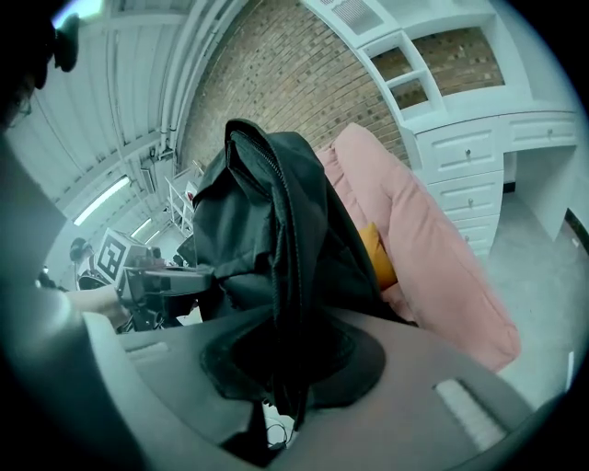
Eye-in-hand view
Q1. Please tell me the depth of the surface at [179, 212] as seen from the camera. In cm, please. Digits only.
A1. 240.9

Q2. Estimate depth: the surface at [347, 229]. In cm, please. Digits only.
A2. 12.0

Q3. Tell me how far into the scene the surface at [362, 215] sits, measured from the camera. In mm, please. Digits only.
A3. 441

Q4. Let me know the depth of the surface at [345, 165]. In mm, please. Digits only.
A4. 440

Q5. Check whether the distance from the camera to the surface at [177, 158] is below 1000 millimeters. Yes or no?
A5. No.

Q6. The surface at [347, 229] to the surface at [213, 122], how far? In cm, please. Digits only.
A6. 220.3

